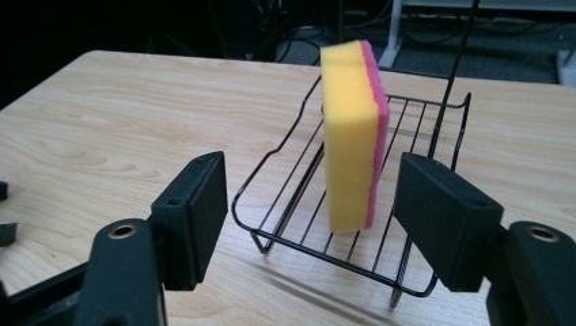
What's the z-distance of pixel (389, 238) from the camera, in cm? No need to be exact. Write numbers in words.
Twenty-four centimetres.
What is the depth value of pixel (82, 256), in cm? No need to be exact. Write numbers in words.
Twenty-eight centimetres.
distance from camera to pixel (269, 93), in cm? No need to be exact. Write numbers in words.
Forty centimetres.
Depth to pixel (110, 174), please. [cm] No need to be exact. Write numbers in words.
Thirty-five centimetres.
Estimate the camera's range to pixel (431, 122). [cm] No need to be exact. Write numbers in words.
Thirty-two centimetres.
Pixel (139, 182) — depth, in cm? No need to be exact. Write numbers in words.
Thirty-three centimetres.
What distance separates pixel (139, 182) from pixel (359, 165), in cm? No need to be exact. Write numbers in words.
Twenty-seven centimetres.
Pixel (359, 165) — depth, in cm? No need to be exact. Write numbers in words.
Sixteen centimetres.
